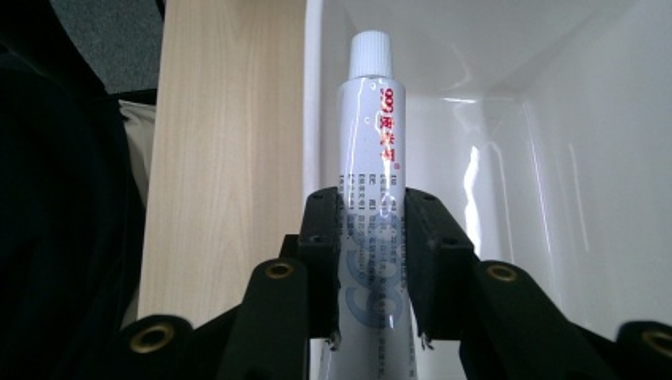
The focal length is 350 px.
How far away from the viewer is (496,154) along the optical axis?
0.912 ft

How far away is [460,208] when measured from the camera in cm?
26.9

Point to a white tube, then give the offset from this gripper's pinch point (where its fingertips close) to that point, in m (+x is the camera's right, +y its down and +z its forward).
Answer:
(370,159), offset (0.000, -0.014, -0.026)

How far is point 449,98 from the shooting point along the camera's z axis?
0.291 meters

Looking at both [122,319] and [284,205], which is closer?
[284,205]

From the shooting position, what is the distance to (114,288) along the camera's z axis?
0.312 metres

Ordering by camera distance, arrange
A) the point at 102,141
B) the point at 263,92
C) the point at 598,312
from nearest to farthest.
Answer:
the point at 598,312 < the point at 263,92 < the point at 102,141

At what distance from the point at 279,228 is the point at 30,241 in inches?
8.29

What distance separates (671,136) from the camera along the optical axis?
19.1cm

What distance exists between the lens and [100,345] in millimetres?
307

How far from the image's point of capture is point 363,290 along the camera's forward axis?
82 millimetres

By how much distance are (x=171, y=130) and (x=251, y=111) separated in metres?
0.069

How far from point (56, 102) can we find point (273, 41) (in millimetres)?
242

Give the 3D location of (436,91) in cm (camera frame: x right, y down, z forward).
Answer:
(8.4, -8.2, 28.4)

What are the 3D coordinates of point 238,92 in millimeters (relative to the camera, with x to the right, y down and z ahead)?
(-84, -84, 298)

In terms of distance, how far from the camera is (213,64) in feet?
0.998

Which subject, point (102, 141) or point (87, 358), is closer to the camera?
point (87, 358)

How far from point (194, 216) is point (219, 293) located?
0.211 ft
